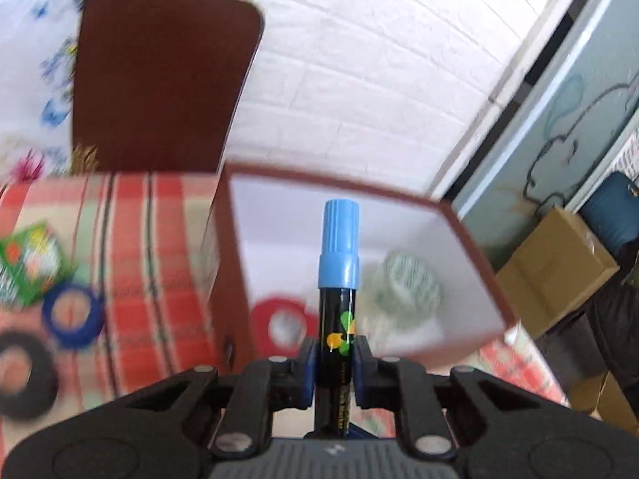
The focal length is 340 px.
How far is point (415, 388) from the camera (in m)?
0.081
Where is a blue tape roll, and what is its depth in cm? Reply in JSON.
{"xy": [71, 315], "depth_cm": 21.6}
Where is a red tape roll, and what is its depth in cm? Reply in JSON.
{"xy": [278, 321], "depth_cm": 30.2}
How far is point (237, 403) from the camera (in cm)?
7.4
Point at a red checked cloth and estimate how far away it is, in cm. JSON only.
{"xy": [160, 254], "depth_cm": 30.9}
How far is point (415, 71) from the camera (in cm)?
47.4
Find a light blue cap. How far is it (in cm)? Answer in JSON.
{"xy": [336, 254], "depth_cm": 12.6}
